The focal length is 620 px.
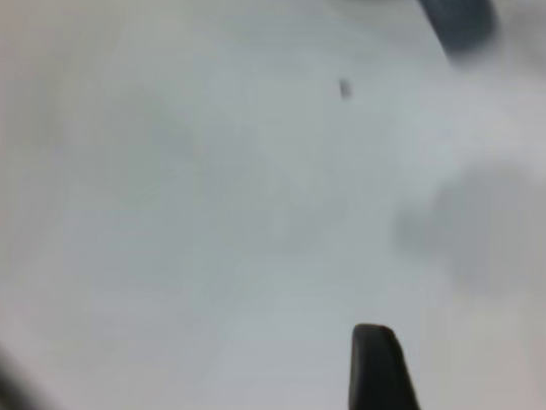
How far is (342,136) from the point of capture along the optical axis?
0.272m

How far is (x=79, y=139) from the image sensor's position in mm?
314

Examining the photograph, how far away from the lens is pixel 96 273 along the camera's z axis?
0.327m

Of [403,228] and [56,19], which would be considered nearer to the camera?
[403,228]

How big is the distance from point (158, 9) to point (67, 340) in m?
0.186

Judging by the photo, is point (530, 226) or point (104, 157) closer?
point (530, 226)

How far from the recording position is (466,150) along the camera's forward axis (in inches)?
10.12

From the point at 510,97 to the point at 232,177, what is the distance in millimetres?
124

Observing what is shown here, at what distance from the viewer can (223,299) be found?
1.008 feet

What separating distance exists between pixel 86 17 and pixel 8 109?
0.222ft

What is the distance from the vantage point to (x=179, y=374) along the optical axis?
326mm

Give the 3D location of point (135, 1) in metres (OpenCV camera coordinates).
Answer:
(-0.065, -0.096, 0.290)

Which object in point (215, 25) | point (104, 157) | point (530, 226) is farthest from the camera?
point (104, 157)

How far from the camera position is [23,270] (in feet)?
1.119

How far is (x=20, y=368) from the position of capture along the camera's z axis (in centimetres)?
35.7

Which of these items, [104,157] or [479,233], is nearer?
[479,233]

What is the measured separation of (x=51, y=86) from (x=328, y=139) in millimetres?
146

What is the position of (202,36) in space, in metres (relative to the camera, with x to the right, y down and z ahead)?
(-0.032, -0.078, 0.283)

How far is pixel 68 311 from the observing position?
13.32 inches

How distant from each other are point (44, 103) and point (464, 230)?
21.5cm

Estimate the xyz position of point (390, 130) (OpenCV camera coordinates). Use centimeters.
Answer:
(5.0, -3.2, 26.5)

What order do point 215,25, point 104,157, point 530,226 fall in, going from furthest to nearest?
point 104,157, point 215,25, point 530,226

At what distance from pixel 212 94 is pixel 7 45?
117 mm
